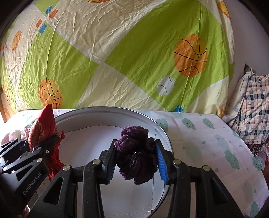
Q: Ranking the spot at <128, 62> and the spot at <122, 102> by distance from the camera, which comes out farther?
A: the spot at <122, 102>
Q: Seen from the camera, which is farther off, the purple chenille scrunchie at <136, 156> or the round white tray at <107, 117>?
A: the round white tray
Q: Can you tell how far the spot at <124, 173> is from the camera? [cm]
A: ~9.0cm
